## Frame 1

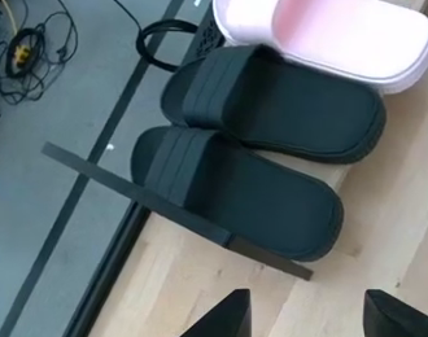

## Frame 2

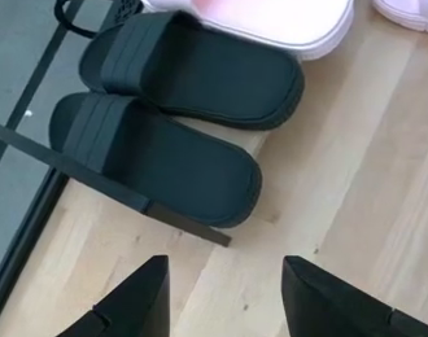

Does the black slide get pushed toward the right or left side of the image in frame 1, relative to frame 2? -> right
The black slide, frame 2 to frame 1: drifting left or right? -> right
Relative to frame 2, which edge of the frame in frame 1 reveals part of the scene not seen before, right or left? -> left
